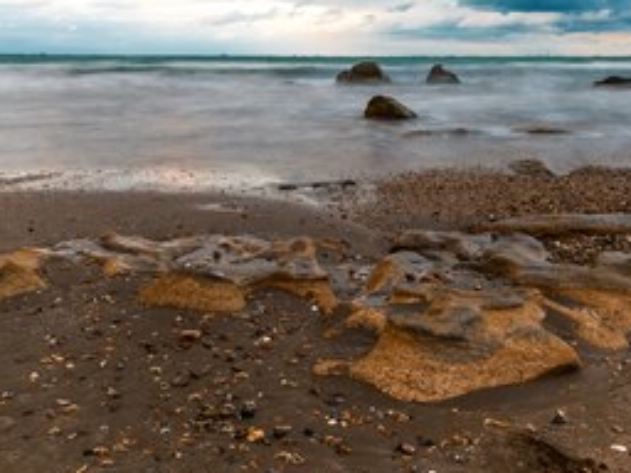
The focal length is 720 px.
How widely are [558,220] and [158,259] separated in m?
4.76

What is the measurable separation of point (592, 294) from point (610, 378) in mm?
1220

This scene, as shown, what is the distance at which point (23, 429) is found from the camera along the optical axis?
417cm

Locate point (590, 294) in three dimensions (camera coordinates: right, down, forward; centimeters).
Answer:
(222, 47, 564)

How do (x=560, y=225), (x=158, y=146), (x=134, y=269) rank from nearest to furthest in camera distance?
1. (x=134, y=269)
2. (x=560, y=225)
3. (x=158, y=146)

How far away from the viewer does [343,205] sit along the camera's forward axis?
10335mm

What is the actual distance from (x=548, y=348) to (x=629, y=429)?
84cm

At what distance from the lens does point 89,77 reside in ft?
205

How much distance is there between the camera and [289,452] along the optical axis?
393cm

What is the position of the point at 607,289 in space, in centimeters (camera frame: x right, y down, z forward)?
(238, 43, 567)

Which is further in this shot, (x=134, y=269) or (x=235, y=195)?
(x=235, y=195)

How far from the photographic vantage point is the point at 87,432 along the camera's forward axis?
13.6 ft

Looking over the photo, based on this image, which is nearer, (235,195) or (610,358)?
(610,358)

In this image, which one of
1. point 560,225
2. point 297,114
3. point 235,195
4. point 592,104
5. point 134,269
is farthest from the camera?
point 592,104

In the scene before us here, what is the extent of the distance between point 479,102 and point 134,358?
3230 centimetres

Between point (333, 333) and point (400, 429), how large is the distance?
1332 mm

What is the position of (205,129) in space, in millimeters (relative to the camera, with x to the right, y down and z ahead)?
(-3367, -3371, 22690)

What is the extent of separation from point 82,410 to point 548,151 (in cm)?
1491

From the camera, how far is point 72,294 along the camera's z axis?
616 cm

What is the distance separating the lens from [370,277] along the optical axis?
6.38m

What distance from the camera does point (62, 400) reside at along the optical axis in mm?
4500

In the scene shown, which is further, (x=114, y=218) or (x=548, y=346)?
(x=114, y=218)

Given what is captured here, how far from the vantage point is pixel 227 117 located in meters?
27.1
